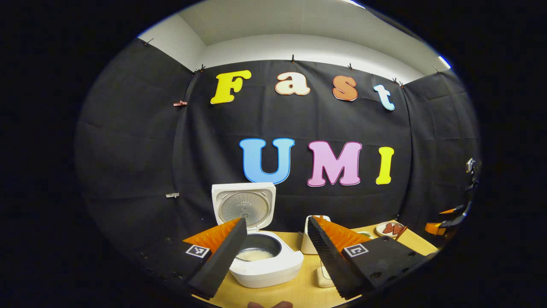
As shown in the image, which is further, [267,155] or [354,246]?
[267,155]

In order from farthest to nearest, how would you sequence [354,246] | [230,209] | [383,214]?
[383,214], [230,209], [354,246]

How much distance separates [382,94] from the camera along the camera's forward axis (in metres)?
0.663

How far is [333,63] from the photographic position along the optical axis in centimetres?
78.3

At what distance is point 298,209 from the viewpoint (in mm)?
774

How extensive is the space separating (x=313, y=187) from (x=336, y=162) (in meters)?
0.212

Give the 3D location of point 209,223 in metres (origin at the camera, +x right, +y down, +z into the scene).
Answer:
(-0.482, 0.548, 0.812)

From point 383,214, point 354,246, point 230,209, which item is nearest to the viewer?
point 354,246

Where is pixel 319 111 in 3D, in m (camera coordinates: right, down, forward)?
(0.270, -0.322, 0.774)

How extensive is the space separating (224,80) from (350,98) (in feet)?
3.004

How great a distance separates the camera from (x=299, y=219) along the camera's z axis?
0.772m

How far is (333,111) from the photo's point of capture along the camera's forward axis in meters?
0.753

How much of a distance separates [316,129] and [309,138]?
0.075m

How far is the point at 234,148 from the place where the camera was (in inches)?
31.89

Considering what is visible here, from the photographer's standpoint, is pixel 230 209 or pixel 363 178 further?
pixel 363 178

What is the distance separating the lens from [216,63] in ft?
2.783

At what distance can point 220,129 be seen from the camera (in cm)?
81.7

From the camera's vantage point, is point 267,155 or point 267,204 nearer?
point 267,204

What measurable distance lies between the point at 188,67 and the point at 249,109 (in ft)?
3.208

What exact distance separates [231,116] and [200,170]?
457mm

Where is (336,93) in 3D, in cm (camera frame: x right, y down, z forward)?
(41.4, -49.2, 75.7)

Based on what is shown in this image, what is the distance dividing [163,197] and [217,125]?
68.3 centimetres

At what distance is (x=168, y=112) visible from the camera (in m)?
0.687
